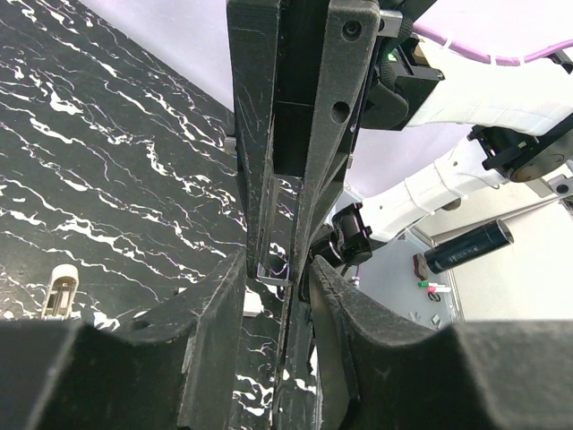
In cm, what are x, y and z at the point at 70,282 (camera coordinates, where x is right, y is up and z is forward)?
(-19.2, -6.0, 31.9)

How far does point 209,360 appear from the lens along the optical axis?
74 mm

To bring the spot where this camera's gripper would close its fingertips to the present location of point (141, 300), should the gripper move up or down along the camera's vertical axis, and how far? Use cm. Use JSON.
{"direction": "down", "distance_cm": 8.1}

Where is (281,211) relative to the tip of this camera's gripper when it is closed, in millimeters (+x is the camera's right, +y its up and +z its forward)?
(5, 29, 522)

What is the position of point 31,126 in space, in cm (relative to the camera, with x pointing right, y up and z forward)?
(-31.3, 11.4, 43.8)

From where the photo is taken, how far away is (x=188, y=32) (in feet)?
2.19

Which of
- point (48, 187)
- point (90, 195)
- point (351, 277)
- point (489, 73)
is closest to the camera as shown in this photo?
point (489, 73)

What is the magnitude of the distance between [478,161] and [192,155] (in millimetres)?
438

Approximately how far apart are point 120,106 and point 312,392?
52.5cm

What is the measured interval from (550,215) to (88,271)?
1.06 m

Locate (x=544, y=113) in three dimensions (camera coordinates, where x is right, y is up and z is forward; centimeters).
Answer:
(27.8, 10.9, 36.5)

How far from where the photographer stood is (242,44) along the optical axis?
5.88 inches

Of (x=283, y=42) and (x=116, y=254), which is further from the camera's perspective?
(x=116, y=254)

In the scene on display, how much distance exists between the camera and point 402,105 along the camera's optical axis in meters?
0.27

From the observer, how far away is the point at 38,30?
518mm

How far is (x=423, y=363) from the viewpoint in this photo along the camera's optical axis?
0.113 ft

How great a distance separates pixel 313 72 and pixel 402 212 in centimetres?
39.6

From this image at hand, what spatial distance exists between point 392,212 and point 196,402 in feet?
1.65

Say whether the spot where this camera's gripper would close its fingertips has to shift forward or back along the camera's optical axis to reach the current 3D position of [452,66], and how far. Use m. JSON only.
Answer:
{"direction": "forward", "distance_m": 0.145}

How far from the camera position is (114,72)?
575 mm

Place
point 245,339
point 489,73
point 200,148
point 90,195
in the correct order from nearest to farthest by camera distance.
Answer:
point 489,73 < point 90,195 < point 245,339 < point 200,148

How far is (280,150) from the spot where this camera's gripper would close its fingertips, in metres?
0.08

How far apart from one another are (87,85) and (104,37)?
0.440ft

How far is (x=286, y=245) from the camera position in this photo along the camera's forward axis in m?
0.63

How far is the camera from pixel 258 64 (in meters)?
0.15

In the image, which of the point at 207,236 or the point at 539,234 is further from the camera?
the point at 539,234

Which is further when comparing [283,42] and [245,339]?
[245,339]
